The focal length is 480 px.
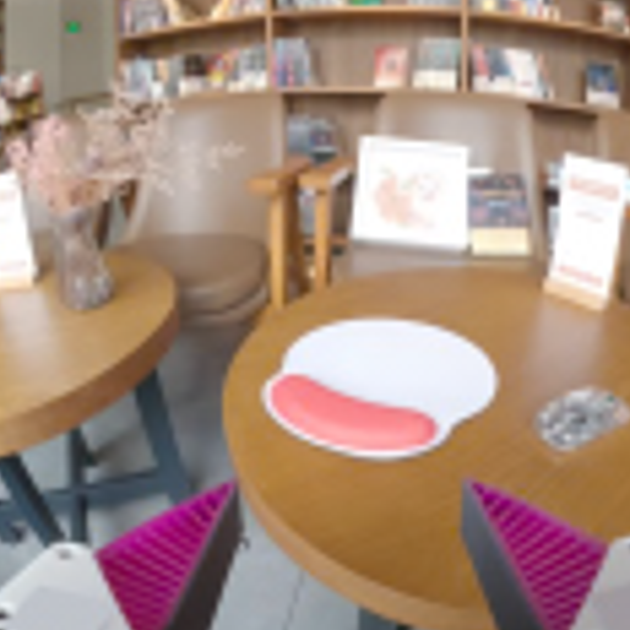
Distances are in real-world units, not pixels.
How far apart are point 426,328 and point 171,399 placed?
998mm

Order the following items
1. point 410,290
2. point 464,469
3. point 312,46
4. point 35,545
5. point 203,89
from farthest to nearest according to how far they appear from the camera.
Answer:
point 203,89 → point 312,46 → point 35,545 → point 410,290 → point 464,469

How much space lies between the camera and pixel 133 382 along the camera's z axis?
566 mm

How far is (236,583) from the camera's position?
806mm

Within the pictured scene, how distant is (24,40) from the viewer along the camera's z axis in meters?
4.704

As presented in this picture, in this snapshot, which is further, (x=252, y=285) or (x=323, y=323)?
(x=252, y=285)

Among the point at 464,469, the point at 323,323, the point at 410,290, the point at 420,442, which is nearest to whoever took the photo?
the point at 464,469

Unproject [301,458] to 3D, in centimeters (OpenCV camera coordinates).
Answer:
(-1.3, 12.5, 40.2)

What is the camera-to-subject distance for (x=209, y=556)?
0.380 feet

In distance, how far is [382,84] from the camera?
7.051 ft

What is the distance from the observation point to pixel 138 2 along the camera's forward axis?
1950 millimetres

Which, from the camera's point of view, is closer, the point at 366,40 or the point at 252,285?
the point at 252,285

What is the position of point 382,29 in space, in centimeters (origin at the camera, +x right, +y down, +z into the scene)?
(31.4, -142.7, 205.6)

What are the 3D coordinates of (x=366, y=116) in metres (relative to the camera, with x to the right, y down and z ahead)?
(0.254, -1.026, 2.304)

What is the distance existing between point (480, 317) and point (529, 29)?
199.9 centimetres

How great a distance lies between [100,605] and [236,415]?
38.1 centimetres

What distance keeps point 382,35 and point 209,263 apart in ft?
5.518

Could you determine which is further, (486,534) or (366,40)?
(366,40)

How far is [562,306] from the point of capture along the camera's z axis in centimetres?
64.1

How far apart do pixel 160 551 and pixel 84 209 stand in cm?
63.6

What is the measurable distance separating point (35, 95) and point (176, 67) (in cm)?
423.6

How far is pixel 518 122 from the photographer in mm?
1168

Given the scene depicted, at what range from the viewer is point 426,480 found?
37.1 centimetres
